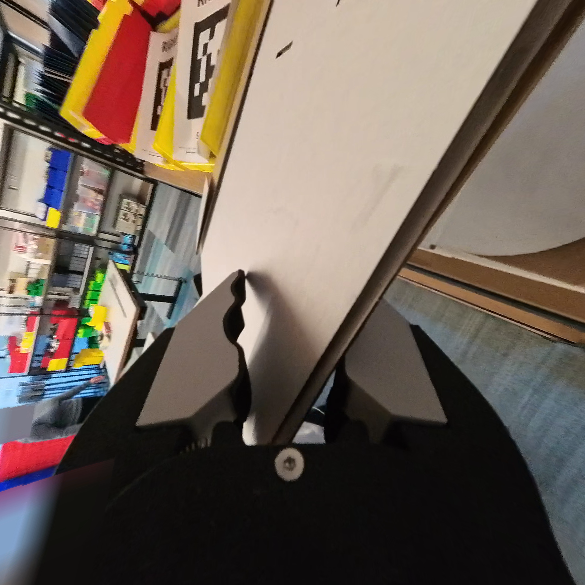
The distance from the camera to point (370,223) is 2.9 in.
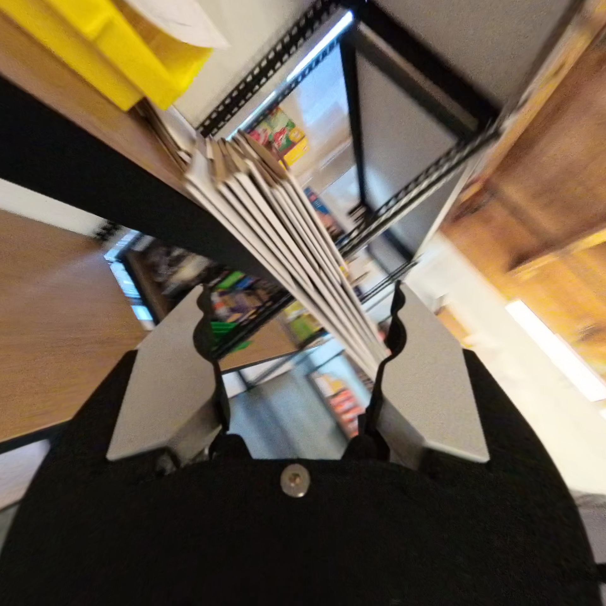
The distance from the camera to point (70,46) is 6.5 in.
